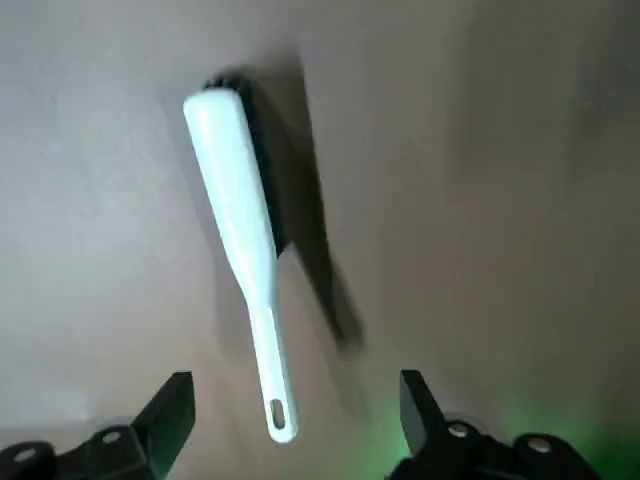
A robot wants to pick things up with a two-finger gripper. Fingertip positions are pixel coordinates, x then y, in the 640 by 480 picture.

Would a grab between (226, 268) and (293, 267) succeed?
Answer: Yes

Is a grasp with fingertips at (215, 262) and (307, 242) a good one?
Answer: Yes

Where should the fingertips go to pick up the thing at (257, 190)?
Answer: [[229, 270], [294, 261]]

